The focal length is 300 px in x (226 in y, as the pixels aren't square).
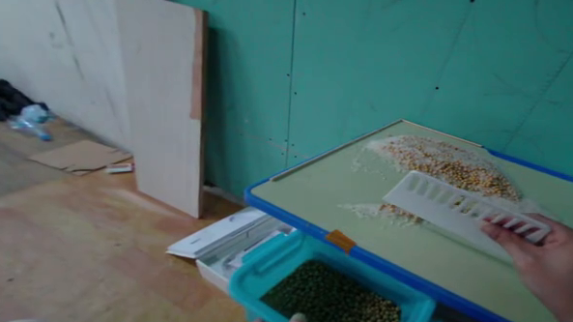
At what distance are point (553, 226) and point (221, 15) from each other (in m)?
1.010

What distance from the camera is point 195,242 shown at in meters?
1.209

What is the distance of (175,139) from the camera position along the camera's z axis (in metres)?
1.252

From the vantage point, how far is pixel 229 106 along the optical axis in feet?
3.877

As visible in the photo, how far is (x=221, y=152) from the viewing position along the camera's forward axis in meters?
1.402

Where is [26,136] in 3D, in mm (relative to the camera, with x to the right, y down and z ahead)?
(-1212, -161, 2033)

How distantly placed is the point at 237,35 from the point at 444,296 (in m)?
0.955

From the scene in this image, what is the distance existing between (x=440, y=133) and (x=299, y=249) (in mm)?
436

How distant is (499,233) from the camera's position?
23.3 cm

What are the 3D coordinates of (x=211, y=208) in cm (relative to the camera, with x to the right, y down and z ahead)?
(-27.5, 25.6, 138.2)

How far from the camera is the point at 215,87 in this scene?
1168mm

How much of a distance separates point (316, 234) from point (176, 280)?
3.137 ft

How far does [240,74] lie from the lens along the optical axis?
3.378ft

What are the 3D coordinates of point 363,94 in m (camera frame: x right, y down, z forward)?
(0.185, -0.214, 0.718)

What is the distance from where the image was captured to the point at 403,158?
1.618ft

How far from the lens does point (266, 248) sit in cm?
35.4

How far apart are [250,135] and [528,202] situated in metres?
0.977
